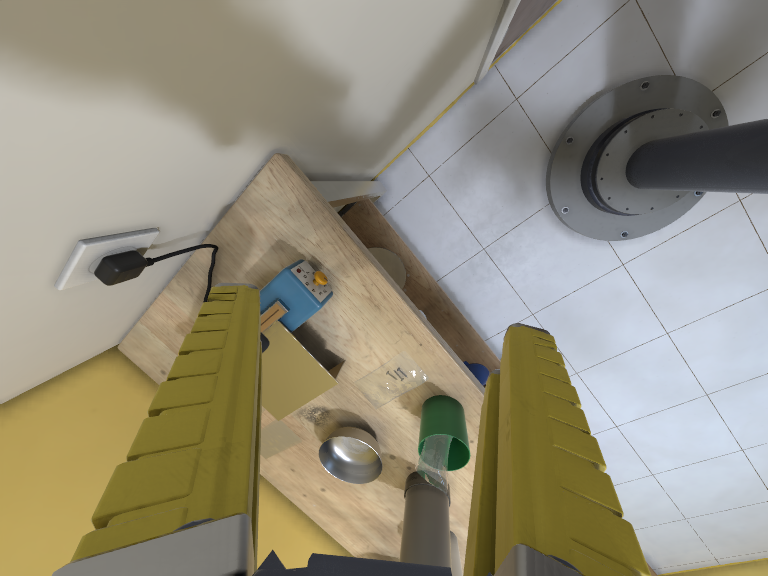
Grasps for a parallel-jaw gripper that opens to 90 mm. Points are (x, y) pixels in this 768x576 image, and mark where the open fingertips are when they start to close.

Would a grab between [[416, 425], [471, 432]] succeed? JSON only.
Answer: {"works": true}

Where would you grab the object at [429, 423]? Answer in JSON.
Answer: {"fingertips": [[414, 424], [469, 423]]}

